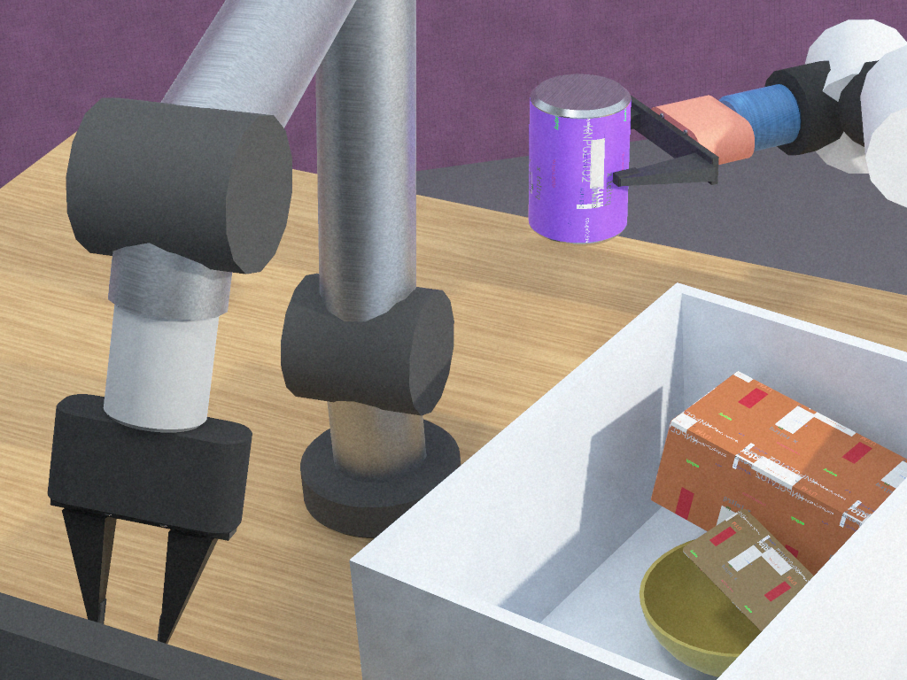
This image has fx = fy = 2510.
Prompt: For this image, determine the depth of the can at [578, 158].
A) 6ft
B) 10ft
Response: A)

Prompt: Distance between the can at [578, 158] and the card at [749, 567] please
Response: 1ft

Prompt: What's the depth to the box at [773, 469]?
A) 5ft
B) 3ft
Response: A)

